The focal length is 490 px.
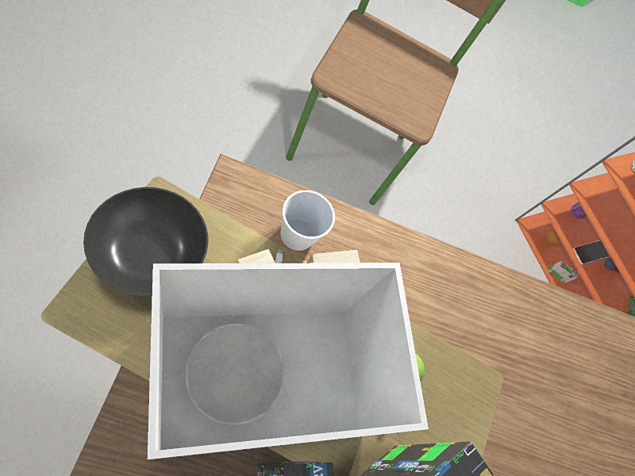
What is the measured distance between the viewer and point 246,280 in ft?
2.010

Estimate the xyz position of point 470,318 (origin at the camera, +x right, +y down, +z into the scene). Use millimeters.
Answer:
(274, 144, 881)

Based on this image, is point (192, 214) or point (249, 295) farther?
point (192, 214)

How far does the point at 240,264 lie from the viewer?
575 mm

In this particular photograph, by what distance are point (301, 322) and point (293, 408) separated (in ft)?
0.432

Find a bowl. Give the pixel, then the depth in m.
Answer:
(235, 374), 0.730 m

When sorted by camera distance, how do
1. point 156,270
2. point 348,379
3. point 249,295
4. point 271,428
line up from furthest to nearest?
point 348,379 → point 271,428 → point 249,295 → point 156,270

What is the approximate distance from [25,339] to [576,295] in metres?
1.487

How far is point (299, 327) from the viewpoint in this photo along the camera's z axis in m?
0.789

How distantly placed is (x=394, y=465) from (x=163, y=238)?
481mm

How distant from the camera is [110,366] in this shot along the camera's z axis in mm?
1506

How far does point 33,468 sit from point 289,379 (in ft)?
3.416

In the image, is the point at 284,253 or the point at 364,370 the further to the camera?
the point at 284,253

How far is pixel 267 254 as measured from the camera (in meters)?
0.771

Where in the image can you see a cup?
[305,219]

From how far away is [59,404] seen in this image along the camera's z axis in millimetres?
1432

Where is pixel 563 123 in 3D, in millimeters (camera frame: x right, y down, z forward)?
(1248, -581, 2493)

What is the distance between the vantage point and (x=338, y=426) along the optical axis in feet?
2.438

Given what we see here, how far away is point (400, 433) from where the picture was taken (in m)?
0.766
